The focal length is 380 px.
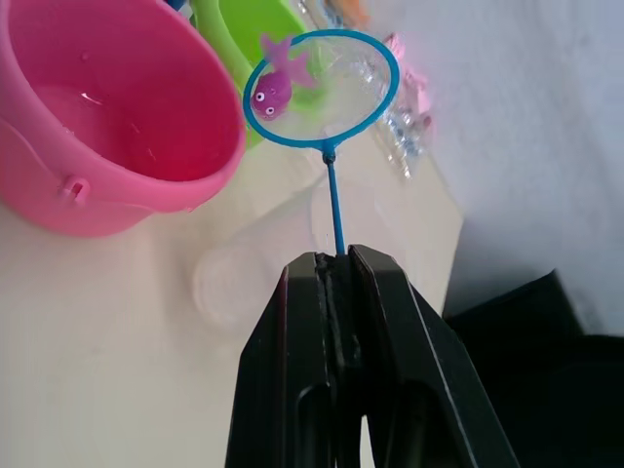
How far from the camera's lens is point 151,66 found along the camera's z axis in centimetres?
20.7

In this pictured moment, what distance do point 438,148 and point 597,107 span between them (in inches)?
10.15

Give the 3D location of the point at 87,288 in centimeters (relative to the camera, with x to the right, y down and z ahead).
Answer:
(-11.0, 2.8, 18.6)

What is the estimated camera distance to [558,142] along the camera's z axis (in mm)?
658

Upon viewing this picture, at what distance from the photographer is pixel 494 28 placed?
0.615m

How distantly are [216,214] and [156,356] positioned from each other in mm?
101

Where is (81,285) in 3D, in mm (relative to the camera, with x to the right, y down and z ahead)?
(-112, 26, 184)

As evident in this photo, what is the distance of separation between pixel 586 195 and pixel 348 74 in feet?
2.295

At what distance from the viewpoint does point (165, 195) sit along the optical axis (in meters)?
0.158

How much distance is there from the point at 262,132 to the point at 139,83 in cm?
9.0

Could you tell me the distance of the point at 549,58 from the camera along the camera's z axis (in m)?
0.605

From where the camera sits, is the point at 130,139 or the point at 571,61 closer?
the point at 130,139

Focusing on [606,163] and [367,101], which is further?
[606,163]

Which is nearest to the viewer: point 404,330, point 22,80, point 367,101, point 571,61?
point 404,330

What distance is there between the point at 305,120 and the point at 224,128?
0.162ft

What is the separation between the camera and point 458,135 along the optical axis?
2.357 ft

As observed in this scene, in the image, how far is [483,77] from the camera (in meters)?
0.655

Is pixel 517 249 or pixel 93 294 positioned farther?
pixel 517 249

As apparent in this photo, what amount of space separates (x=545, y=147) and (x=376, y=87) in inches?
24.75

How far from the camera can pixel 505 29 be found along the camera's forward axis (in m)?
0.610

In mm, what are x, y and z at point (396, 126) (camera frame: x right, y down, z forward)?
(131, -162, 589)

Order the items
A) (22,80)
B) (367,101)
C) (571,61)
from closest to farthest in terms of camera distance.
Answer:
(22,80)
(367,101)
(571,61)

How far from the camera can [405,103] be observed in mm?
643
